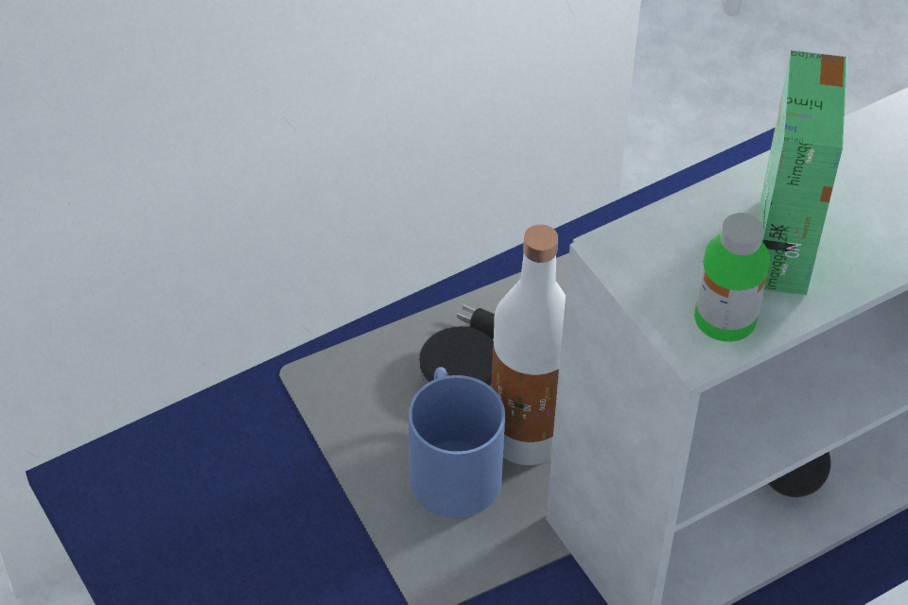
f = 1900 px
How far is the spot at pixel 320,311 from the mug at 456,427?
A. 0.34 metres B. 1.20 metres C. 0.63 metres
C. 0.63 metres
Tell me how far it is between the bottle at 530,351 and the box at 802,167.
A. 1.31 metres B. 0.75 metres C. 0.24 metres D. 0.42 metres
D. 0.42 metres
Find which of the spot at pixel 320,311 and the bottle at 530,351 lies farther from the camera.
A. the spot at pixel 320,311 B. the bottle at 530,351
A. the spot at pixel 320,311
Measured from the camera, is the mug at 456,427 farther than the spot at pixel 343,249?
A. Yes B. No
B. No
I'm trying to tell which is farther from the camera, the box at 802,167 or the spot at pixel 612,91.
A. the box at 802,167 B. the spot at pixel 612,91
B. the spot at pixel 612,91
Find the depth of the spot at pixel 736,216.
A. 0.35 metres B. 1.40 metres C. 0.55 metres D. 0.88 metres
B. 1.40 metres
